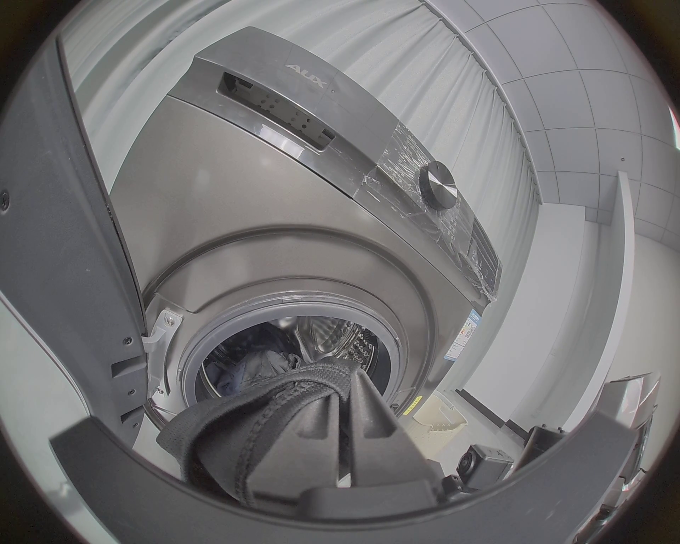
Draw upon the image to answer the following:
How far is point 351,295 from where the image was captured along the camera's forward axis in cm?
20.7

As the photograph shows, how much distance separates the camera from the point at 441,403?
0.72 metres

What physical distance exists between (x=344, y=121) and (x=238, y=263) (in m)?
0.16

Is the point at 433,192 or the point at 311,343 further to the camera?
the point at 311,343

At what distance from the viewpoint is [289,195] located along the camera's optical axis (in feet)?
0.49

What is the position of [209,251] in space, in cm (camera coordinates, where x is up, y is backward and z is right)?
(1.9, -14.3, -11.6)

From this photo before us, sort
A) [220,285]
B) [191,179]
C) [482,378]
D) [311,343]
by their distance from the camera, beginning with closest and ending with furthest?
[191,179] < [220,285] < [311,343] < [482,378]

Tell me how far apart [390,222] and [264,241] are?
130 mm

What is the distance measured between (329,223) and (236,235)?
8.5 centimetres

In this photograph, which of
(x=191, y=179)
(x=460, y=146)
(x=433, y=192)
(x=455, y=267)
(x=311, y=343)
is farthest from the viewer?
(x=460, y=146)

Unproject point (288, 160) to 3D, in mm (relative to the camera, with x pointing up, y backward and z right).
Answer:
(97, -141, -44)

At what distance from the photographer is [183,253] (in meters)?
0.13

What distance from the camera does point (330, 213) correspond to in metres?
0.17

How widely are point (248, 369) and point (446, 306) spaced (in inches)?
15.82

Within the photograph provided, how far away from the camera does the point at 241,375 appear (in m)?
0.33

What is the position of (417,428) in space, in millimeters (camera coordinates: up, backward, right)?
(-517, -465, 260)

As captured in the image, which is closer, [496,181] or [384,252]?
[384,252]

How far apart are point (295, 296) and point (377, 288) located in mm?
97

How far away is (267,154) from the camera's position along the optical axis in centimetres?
13.4

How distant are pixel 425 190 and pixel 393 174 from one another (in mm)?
46

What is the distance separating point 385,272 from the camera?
21.4 cm

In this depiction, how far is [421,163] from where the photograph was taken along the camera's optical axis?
0.619ft
